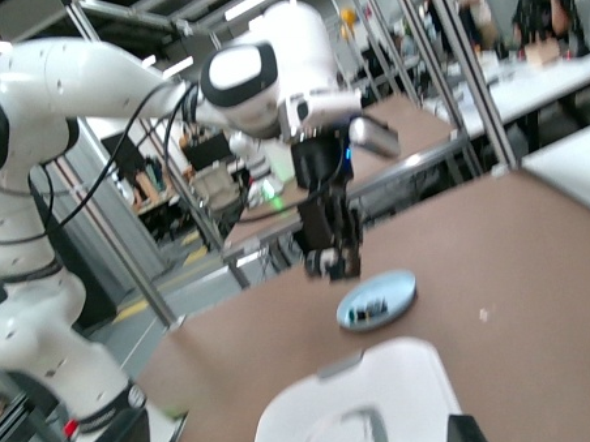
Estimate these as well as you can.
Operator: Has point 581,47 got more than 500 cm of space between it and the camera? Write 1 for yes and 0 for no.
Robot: 0
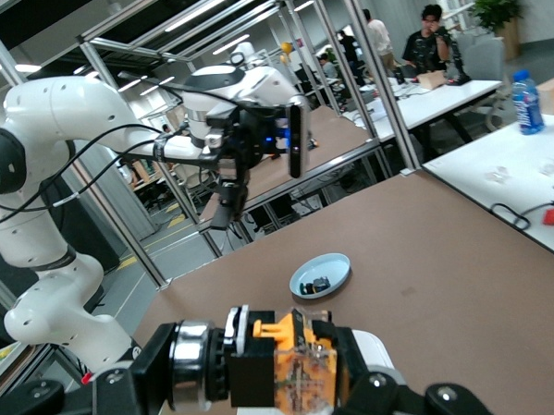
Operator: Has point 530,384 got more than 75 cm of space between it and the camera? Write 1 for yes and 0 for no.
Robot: 0
